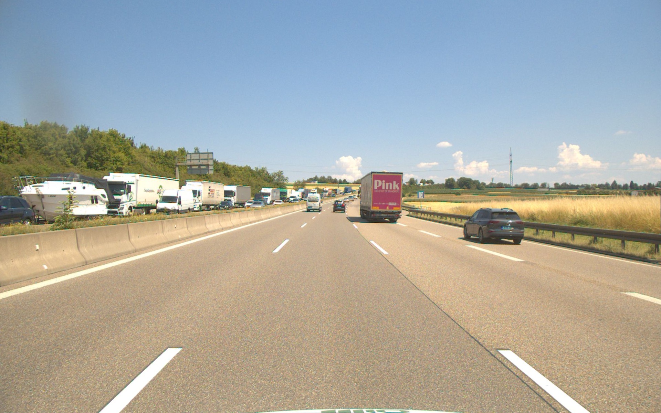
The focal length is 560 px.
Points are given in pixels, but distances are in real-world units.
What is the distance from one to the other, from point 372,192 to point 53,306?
36.6 m

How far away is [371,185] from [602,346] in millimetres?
38187

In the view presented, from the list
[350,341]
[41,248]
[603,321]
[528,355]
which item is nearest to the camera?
[528,355]

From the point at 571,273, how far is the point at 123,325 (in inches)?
404

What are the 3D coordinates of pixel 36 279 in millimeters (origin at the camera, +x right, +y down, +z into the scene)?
(-5736, 1401, 10652)

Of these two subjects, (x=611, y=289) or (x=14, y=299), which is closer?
(x=14, y=299)

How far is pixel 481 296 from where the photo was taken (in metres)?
9.52

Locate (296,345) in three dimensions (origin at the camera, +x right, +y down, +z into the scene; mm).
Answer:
(-426, 1478, 6073)

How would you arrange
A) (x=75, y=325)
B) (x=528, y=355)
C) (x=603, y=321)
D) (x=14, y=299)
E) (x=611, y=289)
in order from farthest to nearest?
(x=611, y=289)
(x=14, y=299)
(x=603, y=321)
(x=75, y=325)
(x=528, y=355)

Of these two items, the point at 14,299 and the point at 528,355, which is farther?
the point at 14,299

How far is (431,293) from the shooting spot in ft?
32.2

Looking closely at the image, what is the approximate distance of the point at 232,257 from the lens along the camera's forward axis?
15.5 meters

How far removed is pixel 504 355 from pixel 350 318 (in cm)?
243

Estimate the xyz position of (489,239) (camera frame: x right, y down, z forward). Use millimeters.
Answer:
(6414, 1436, 23310)

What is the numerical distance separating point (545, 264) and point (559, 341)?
30.2 feet

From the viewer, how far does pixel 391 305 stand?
859cm

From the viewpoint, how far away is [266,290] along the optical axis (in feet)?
32.3

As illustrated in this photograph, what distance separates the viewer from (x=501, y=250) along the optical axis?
19.3m

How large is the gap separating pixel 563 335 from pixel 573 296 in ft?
10.7

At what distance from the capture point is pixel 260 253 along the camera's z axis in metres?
16.8

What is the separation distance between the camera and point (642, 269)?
14187mm

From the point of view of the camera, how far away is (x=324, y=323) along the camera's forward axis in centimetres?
719

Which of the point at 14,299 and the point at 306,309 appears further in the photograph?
the point at 14,299
